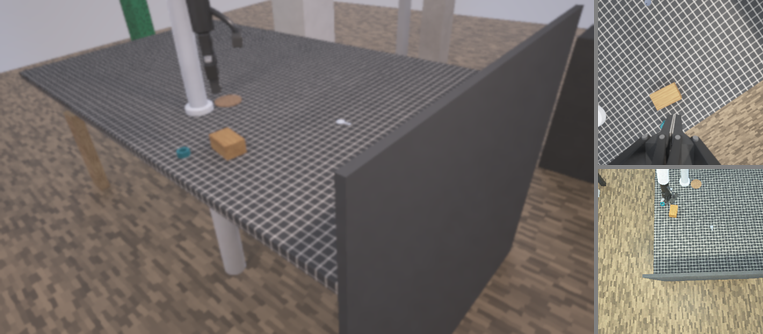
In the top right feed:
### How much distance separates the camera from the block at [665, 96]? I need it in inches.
10.0 inches

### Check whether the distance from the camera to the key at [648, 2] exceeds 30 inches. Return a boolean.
false

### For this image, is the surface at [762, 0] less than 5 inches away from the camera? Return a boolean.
false

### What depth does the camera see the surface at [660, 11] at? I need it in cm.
27.4 centimeters

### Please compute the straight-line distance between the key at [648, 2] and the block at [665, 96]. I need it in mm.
332 millimeters

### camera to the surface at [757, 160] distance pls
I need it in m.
1.109 meters

